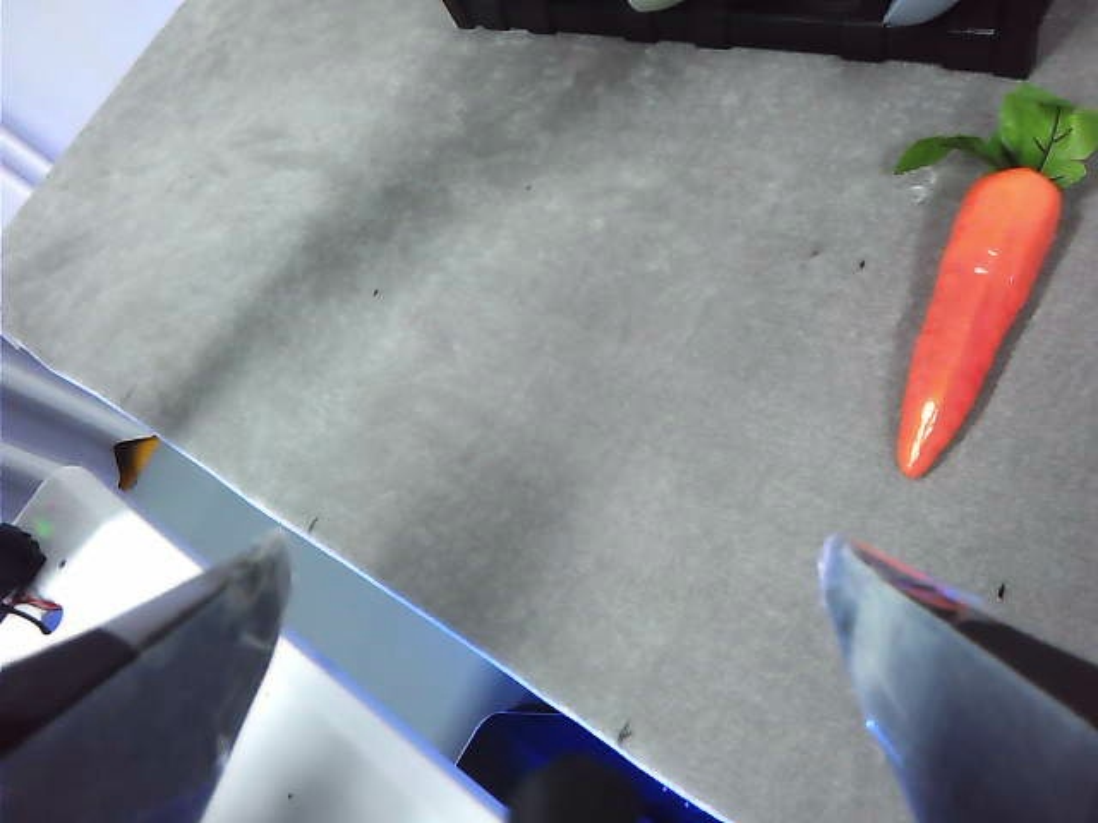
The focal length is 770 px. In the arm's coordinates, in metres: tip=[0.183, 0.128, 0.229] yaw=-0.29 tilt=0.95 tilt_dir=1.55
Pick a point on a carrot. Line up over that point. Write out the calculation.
Carrot: pixel (1042, 144)
Where the gripper would land: (749, 733)
Error right in the picture ≈ 0.163 m
Error up in the picture ≈ 0.231 m
Picture right, in the arm's axes = (cos(yaw), sin(yaw)) = (cos(-0.29), sin(-0.29)) = (0.958, -0.286)
Picture up, in the arm's axes = (-sin(yaw), cos(yaw)) = (0.286, 0.958)
Move = error right * picture right + error up * picture up = 0.163 * (0.958, -0.286) + 0.231 * (0.286, 0.958) = (0.222, 0.175) m
New position = tip + move = (0.183, 0.128) + (0.222, 0.175) = (0.405, 0.303) m
Distance to move = sqrt(0.222^2 + 0.175^2) = 0.283 m
Lined up before the move (within 0.02 m)? 0.283 >= 0.02, so no
